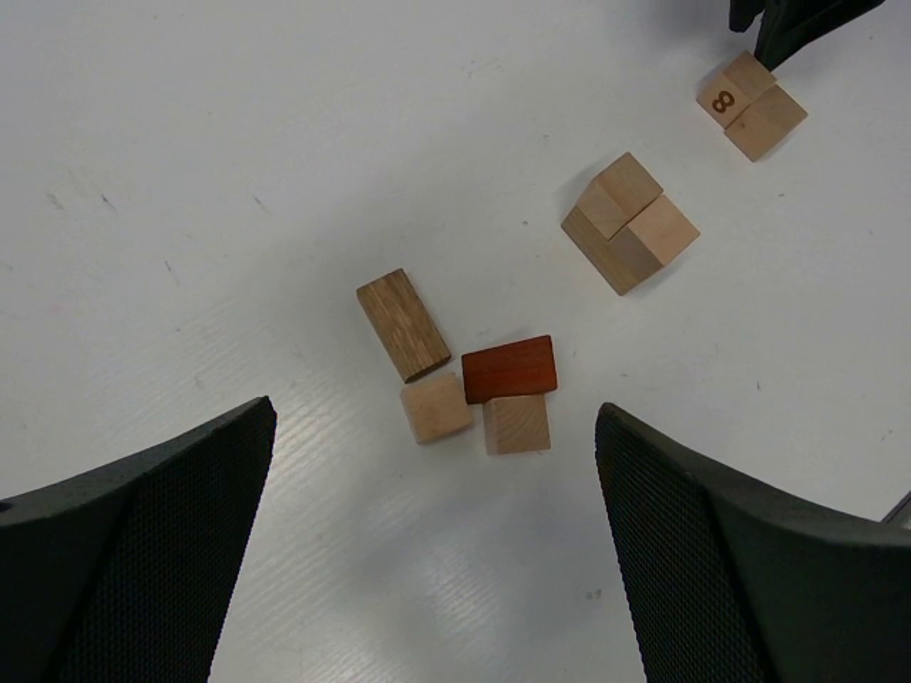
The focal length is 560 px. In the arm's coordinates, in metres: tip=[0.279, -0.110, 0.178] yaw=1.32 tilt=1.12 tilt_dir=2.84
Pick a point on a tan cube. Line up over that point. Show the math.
Tan cube: at (437, 411)
Going straight down, the gripper lands at: (413, 447)
Offset right in the picture ≈ 0.011 m
Offset up in the picture ≈ 0.017 m
Picture right, in the arm's axes = (cos(yaw), sin(yaw)) = (cos(1.32), sin(1.32)) = (0.248, 0.969)
Picture up, in the arm's axes = (-sin(yaw), cos(yaw)) = (-0.969, 0.248)
Move = offset right · picture right + offset up · picture up = 0.011 · (0.248, 0.969) + 0.017 · (-0.969, 0.248) = (-0.014, 0.015) m
Goal = tip + move = (0.279, -0.110) + (-0.014, 0.015) = (0.265, -0.095) m
Distance to move = √((-0.014)² + 0.015²) = 0.021 m
Lined up to begin with (within 0.02 m)? 0.021 ≥ 0.02, so no
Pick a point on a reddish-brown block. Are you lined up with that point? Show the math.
Reddish-brown block: at (520, 369)
Going straight down, the gripper lands at: (413, 447)
Offset right in the picture ≈ 0.056 m
Offset up in the picture ≈ 0.041 m
Picture right, in the arm's axes = (cos(yaw), sin(yaw)) = (cos(1.32), sin(1.32)) = (0.248, 0.969)
Picture up, in the arm's axes = (-sin(yaw), cos(yaw)) = (-0.969, 0.248)
Move = offset right · picture right + offset up · picture up = 0.056 · (0.248, 0.969) + 0.041 · (-0.969, 0.248) = (-0.026, 0.064) m
Goal = tip + move = (0.279, -0.110) + (-0.026, 0.064) = (0.253, -0.046) m
Distance to move = √((-0.026)² + 0.064²) = 0.069 m
Lined up (within 0.02 m)? 0.069 ≥ 0.02, so no
